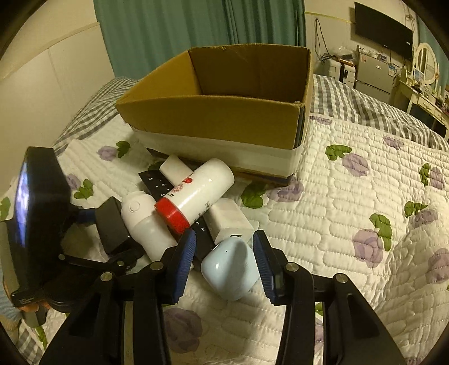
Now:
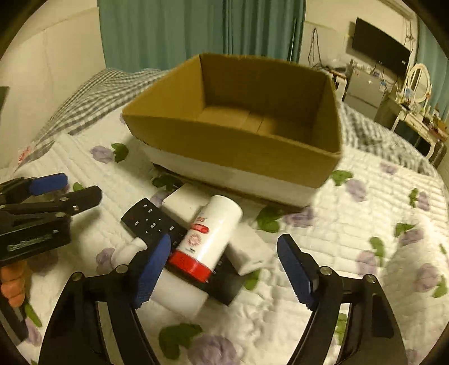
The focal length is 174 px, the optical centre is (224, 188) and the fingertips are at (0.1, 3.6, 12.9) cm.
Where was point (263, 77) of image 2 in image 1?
[249, 62]
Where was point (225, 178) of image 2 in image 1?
[210, 152]
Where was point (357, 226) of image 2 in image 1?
[355, 202]
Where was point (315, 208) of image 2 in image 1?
[304, 182]
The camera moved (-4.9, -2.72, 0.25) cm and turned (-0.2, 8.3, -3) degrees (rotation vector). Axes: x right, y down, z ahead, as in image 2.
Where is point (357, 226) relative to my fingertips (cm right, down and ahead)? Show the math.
Match in image 1: (355, 202)
Lens distortion: too large to triangulate
Estimated depth: about 17.1 cm
Right of the camera: about 17.2 cm
Down from the camera: about 4.9 cm
Offset = (right, down, depth) - fingertips = (17.2, 4.9, 17.1) - (0.1, 3.6, 12.9) = (17.1, 1.3, 4.2) cm
Would closing now pinch that exact spot? no
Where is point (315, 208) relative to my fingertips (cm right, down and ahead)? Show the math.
Match in image 1: (304, 182)
Lens distortion: too large to triangulate
Estimated depth: about 19.2 cm
Right of the camera: about 11.4 cm
Down from the camera: about 2.5 cm
Offset = (right, down, depth) - fingertips = (11.4, 2.5, 19.2) - (0.1, 3.6, 12.9) = (11.3, -1.1, 6.3) cm
Would closing now pinch that exact spot? no
